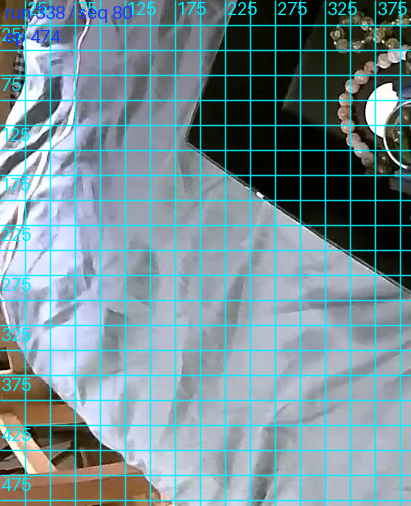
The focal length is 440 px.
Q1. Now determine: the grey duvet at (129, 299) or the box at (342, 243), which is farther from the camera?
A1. grey duvet

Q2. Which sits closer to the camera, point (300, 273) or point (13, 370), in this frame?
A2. point (300, 273)

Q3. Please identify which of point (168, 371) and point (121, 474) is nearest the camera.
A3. point (168, 371)

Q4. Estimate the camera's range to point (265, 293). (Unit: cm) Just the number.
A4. 26.8

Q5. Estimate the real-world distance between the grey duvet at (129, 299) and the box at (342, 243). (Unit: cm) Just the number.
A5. 20.9

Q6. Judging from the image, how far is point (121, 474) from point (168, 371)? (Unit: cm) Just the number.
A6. 32.5

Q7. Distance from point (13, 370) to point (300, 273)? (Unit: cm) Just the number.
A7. 68.8

